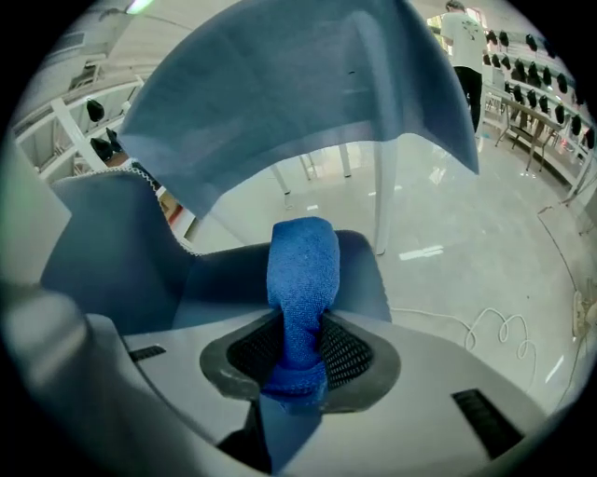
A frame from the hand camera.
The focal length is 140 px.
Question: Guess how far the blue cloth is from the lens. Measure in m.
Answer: 0.104 meters

